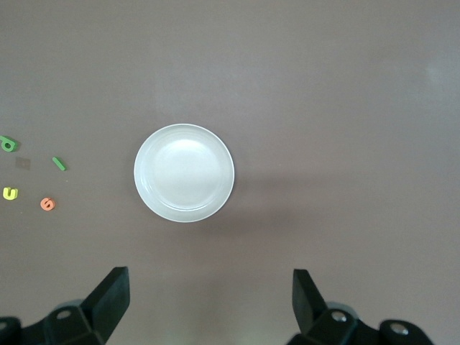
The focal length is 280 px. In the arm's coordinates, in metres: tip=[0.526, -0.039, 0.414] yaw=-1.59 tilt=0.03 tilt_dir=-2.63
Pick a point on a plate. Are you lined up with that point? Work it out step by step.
Plate: at (184, 169)
Where the gripper would land: (221, 175)
Gap right in the picture ≈ -0.076 m
Gap up in the picture ≈ 0.013 m
Picture right, in the arm's axes = (cos(yaw), sin(yaw)) = (cos(-1.59), sin(-1.59)) = (-0.019, -1.000)
Picture up, in the arm's axes = (-sin(yaw), cos(yaw)) = (1.000, -0.019)
Move = gap right × picture right + gap up × picture up = -0.076 × (-0.019, -1.000) + 0.013 × (1.000, -0.019) = (0.014, 0.076) m
Target = tip + move = (0.526, -0.039) + (0.014, 0.076) = (0.540, 0.037) m
Distance to move = √(0.014² + 0.076²) = 0.077 m
Lined up (within 0.02 m)? 0.077 ≥ 0.02, so no
